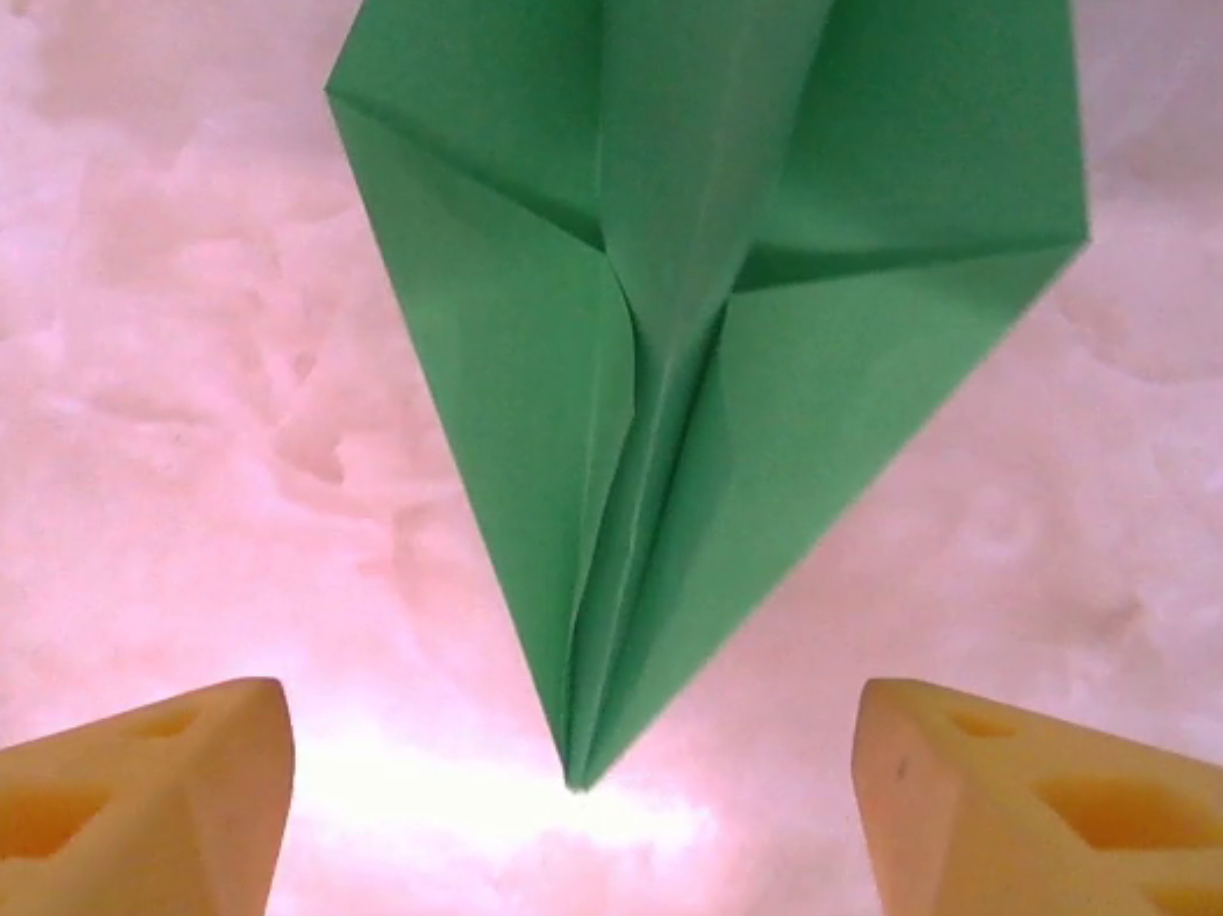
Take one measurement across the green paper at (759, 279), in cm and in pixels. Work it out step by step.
Physical size ≈ 10.4 cm
Edges: (402, 309), (1072, 254)
Size in the image = √((1072 − 402)² + (309 − 254)²) = 672 px
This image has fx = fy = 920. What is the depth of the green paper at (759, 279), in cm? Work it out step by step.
Depth = focal length × physical size ÷ size in the image = 920 × 10.4 ÷ 672 = 14.2 cm
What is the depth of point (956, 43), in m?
0.144
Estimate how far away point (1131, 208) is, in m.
0.161
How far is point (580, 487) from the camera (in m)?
0.158
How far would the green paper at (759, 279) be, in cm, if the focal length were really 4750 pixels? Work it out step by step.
Depth = focal length × physical size ÷ size in the image = 4750 × 10.4 ÷ 672 = 73.5 cm
